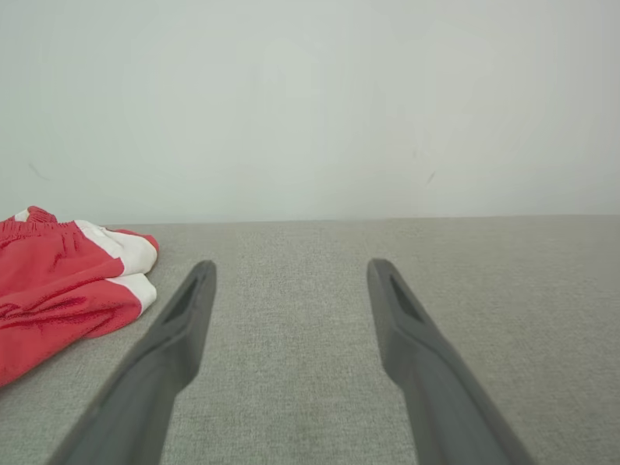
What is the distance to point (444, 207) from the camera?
2.015 feet

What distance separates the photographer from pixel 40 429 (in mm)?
179

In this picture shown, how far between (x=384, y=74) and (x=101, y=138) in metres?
0.397

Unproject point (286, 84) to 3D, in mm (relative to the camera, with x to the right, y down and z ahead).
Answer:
(-31, -197, 517)

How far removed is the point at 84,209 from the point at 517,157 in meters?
0.660

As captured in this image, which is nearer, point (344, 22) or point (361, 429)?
point (361, 429)

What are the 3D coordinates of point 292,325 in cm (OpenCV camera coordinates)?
(-1.2, 6.3, 25.2)

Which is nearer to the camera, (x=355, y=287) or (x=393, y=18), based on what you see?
(x=355, y=287)

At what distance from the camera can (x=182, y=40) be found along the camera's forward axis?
1.582 feet

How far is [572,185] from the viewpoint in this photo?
0.622 metres

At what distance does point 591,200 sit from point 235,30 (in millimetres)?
610

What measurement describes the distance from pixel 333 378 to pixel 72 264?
217mm

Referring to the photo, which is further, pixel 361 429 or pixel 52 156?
pixel 52 156

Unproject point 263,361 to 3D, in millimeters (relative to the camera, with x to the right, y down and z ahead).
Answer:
(-27, 79, 222)

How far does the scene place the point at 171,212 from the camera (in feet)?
1.862

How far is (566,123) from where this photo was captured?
0.579 m

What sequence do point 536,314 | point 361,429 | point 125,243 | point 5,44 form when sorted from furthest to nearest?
point 5,44 > point 125,243 > point 536,314 > point 361,429

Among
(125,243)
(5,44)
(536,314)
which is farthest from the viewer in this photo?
(5,44)

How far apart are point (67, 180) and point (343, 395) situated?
0.523 meters

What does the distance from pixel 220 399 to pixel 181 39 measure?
454mm

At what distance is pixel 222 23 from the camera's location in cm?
48.1

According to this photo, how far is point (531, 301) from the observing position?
28.4 cm

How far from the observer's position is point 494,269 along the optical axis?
326 mm
